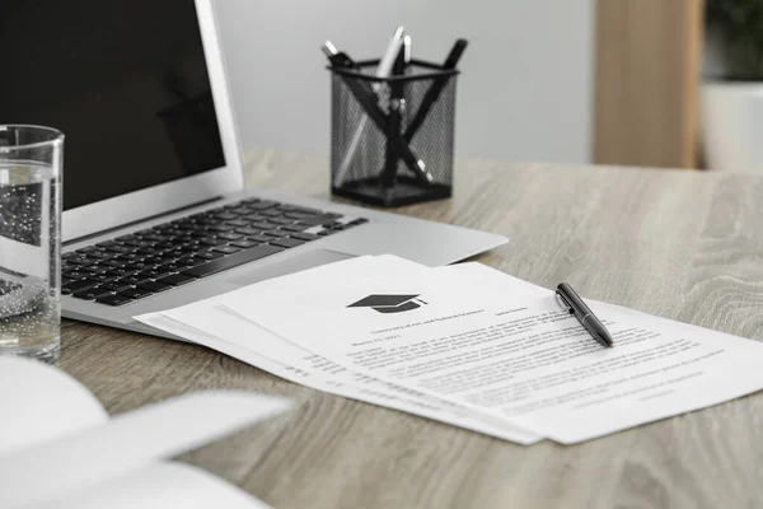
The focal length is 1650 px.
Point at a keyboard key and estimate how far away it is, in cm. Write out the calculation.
Location: (233, 261)
Edge pixels: (183, 272), (282, 248)
Apparent size = √((282 − 183)² + (272 − 248)²) = 102 px
Actual size ≈ 6.8 cm
Depth = focal length × actual size ÷ apparent size = 1650 × 6.8 ÷ 102 = 110.0 cm
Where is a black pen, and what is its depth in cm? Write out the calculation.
Location: (374, 110)
Edge pixels: (324, 42), (427, 182)
Apparent size = √((427 − 324)² + (182 − 42)²) = 174 px
Actual size ≈ 13.6 cm
Depth = focal length × actual size ÷ apparent size = 1650 × 13.6 ÷ 174 = 129.0 cm
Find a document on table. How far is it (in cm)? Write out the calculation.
Location: (319, 367)
Edge pixels: (136, 317), (537, 435)
Apparent size = √((537 − 136)² + (435 − 317)²) = 418 px
Actual size ≈ 23.8 cm
Depth = focal length × actual size ÷ apparent size = 1650 × 23.8 ÷ 418 = 93.9 cm
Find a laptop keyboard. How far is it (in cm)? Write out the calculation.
Location: (191, 250)
Edge pixels: (61, 283), (366, 219)
Apparent size = √((366 − 61)² + (283 − 219)²) = 312 px
Actual size ≈ 21.0 cm
Depth = focal length × actual size ÷ apparent size = 1650 × 21.0 ÷ 312 = 111.1 cm
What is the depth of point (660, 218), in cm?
125.3
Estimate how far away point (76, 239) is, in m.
1.13
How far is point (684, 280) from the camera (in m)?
1.09
